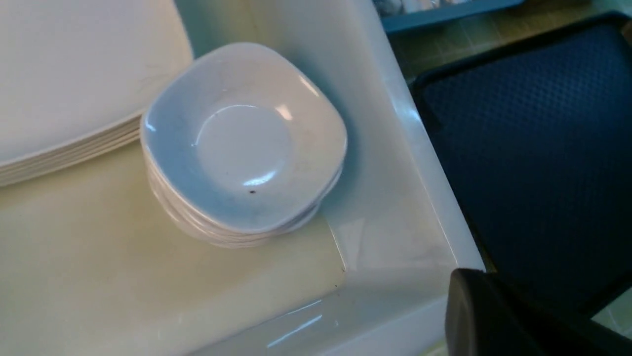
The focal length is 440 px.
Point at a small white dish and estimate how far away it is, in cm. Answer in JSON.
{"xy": [244, 132], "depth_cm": 32.5}
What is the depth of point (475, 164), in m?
0.476
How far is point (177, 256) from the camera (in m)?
0.362
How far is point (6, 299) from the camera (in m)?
0.320
